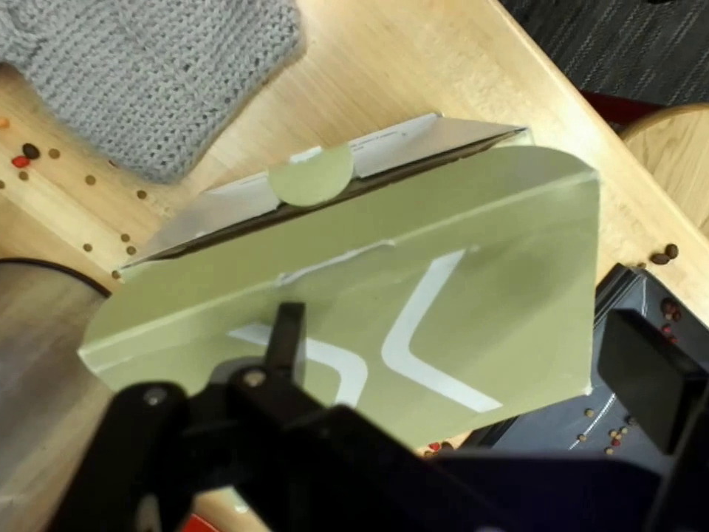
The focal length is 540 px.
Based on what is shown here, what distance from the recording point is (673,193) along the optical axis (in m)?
0.718

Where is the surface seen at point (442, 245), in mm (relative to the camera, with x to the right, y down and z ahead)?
(26, -6, 162)

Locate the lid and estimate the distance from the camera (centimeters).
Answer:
(370, 296), 16.8 centimeters

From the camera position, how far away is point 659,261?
37.9 cm

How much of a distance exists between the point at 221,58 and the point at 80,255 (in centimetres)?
16.3

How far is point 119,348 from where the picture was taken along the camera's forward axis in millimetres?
162

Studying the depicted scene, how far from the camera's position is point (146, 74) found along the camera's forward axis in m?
0.292

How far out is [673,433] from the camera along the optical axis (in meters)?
0.127

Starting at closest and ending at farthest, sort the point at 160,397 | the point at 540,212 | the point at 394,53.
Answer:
the point at 160,397
the point at 540,212
the point at 394,53

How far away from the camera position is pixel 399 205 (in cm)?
17.3

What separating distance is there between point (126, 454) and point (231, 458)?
2.8 centimetres

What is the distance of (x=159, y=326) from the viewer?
16.0cm

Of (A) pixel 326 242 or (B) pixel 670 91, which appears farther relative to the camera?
(B) pixel 670 91

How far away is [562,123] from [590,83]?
46.93 inches

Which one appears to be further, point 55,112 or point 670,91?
point 670,91

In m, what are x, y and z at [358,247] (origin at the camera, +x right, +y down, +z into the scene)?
(0.001, -0.005, 0.159)

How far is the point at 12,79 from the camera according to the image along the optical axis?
0.318 metres

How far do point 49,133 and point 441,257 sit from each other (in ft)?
0.913
